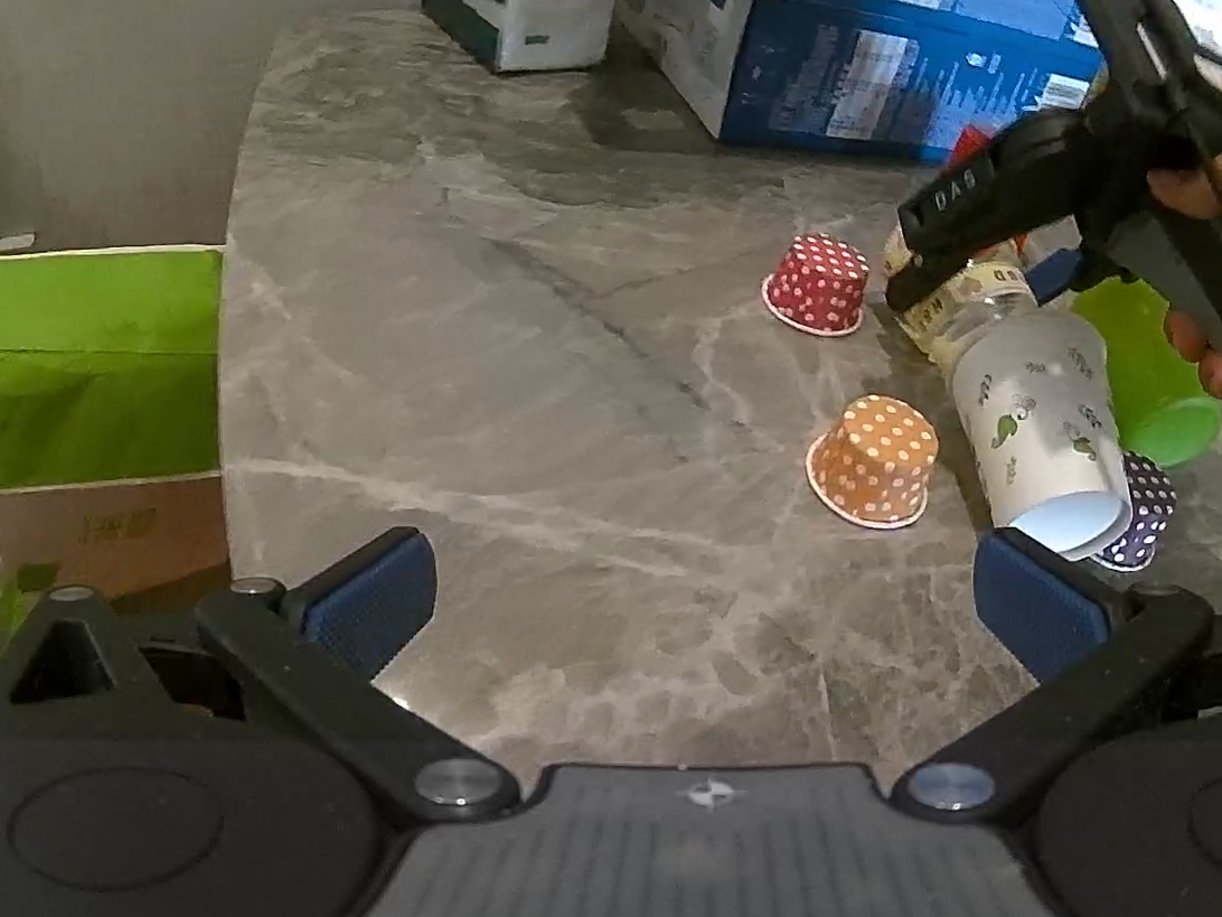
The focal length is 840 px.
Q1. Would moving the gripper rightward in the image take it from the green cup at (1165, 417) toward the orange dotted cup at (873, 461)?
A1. no

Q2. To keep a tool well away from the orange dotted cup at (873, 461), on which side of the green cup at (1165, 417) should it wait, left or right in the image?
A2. right

